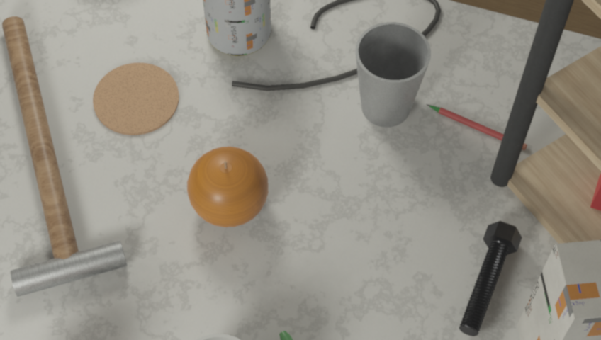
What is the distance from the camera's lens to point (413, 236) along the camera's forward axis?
1091mm

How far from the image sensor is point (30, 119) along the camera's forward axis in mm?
1132

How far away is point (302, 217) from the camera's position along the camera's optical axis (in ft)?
3.616

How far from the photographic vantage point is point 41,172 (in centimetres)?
109.9

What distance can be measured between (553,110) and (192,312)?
0.396 metres

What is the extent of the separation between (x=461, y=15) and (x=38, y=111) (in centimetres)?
49.1

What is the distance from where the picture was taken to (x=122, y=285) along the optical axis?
41.81 inches

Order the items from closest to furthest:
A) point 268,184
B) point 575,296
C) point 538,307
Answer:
point 575,296, point 538,307, point 268,184

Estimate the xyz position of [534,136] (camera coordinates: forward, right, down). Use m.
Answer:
(1.154, 0.253, -0.036)

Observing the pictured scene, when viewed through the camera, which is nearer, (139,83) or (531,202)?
(531,202)

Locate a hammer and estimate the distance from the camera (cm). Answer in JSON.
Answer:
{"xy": [49, 184], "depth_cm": 109.1}

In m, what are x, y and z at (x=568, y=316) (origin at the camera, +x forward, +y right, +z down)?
(0.871, 0.218, 0.119)

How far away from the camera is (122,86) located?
46.46 inches

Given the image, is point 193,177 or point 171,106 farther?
point 171,106

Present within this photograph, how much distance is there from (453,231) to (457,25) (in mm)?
268

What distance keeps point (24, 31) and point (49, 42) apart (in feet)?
0.103

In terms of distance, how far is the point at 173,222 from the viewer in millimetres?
1098

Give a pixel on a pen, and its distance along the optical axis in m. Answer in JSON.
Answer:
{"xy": [470, 123], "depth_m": 1.154}

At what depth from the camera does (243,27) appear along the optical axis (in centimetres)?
115.9
